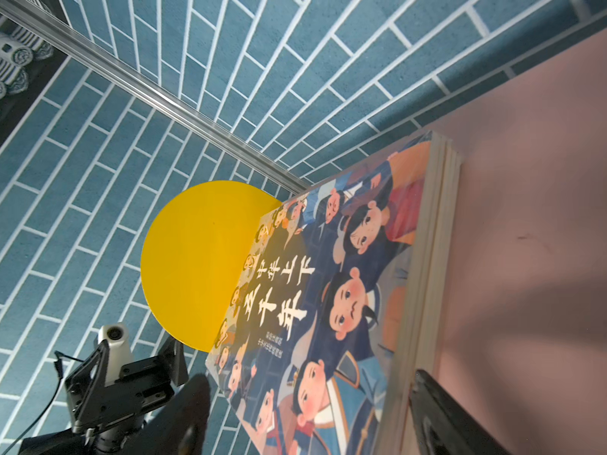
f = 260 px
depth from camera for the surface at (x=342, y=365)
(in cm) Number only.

12.1

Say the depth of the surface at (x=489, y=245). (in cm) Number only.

11.0

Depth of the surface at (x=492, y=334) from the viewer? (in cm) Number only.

9.6

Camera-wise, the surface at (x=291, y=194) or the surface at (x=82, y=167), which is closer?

surface at (x=82, y=167)

